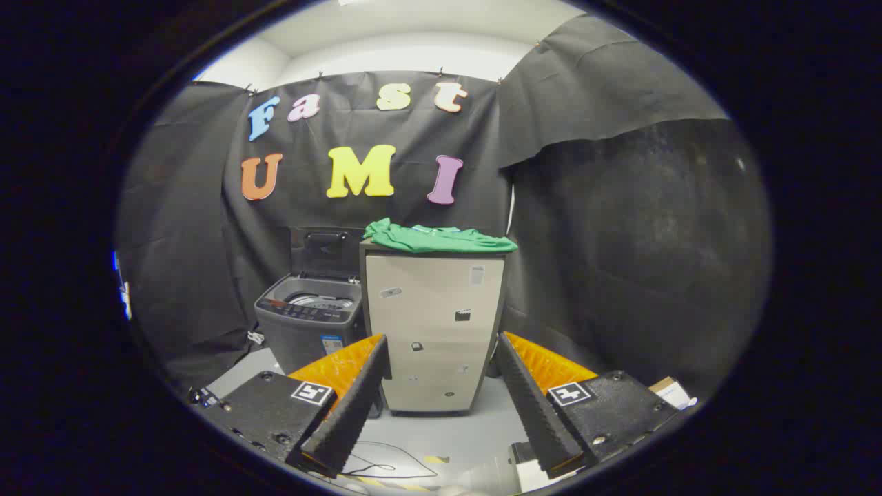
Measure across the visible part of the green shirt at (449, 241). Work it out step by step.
True size ≈ 40.3 cm
Opposite edges: (364, 231), (515, 250)
Size in pixels = sqrt((515 - 364)^2 + (250 - 231)^2) = 152 px
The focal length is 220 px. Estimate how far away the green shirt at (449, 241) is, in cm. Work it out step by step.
Distance from the camera = focal length * true size / size in pixels = 220 * 40.3 / 152 = 58.3 cm
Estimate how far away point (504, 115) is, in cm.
94.8
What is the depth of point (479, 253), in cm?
53.3
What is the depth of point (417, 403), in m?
0.67
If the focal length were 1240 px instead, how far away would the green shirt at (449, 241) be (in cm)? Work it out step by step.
Distance from the camera = focal length * true size / size in pixels = 1240 * 40.3 / 152 = 328.8 cm
